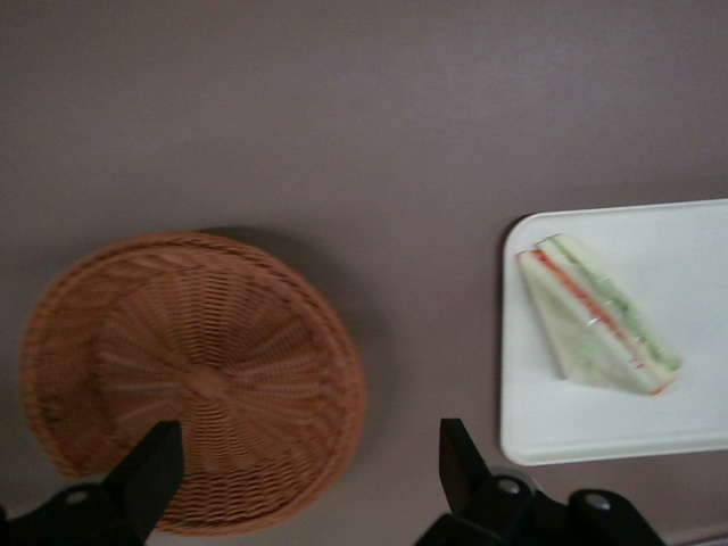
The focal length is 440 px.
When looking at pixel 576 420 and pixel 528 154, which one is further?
pixel 576 420

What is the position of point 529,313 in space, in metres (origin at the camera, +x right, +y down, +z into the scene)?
(0.155, 0.033, 0.420)

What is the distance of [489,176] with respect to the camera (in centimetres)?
38.9

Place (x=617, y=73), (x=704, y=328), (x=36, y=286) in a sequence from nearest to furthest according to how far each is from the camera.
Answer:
(x=617, y=73) → (x=36, y=286) → (x=704, y=328)

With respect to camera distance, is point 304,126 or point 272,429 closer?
point 304,126

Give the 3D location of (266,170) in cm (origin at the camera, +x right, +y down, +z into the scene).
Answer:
(-8.7, -9.4, 38.2)

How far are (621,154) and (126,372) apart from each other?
49.7cm

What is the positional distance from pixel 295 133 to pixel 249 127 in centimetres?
3.8

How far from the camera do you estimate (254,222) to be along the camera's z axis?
0.393 m

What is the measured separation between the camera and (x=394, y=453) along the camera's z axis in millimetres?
464

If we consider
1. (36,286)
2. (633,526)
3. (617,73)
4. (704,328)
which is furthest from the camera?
(704,328)

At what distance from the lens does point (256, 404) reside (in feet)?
1.410

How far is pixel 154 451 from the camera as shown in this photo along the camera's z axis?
0.123 meters

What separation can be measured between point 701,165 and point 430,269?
0.257m

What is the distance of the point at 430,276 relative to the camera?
41.3cm

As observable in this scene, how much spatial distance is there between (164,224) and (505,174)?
12.05 inches

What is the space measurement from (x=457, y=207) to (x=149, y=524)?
336 mm

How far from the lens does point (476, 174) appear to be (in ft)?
1.275

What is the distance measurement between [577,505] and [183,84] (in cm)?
39.1

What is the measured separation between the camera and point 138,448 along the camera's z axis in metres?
0.124

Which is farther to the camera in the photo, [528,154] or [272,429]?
[272,429]

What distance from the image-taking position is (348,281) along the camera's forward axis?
1.349 feet

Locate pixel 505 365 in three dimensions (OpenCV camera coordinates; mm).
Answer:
(137, 86, 435)
